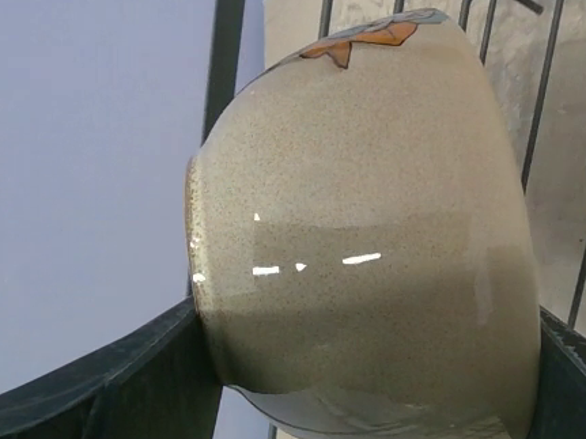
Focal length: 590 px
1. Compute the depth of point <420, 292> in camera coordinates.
about 3.7 in
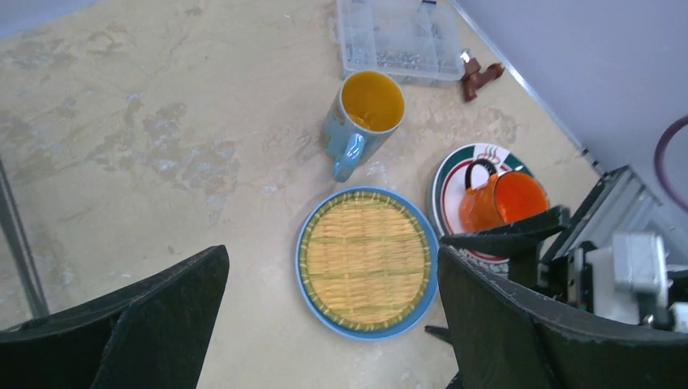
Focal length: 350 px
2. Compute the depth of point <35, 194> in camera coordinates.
about 15.5 in
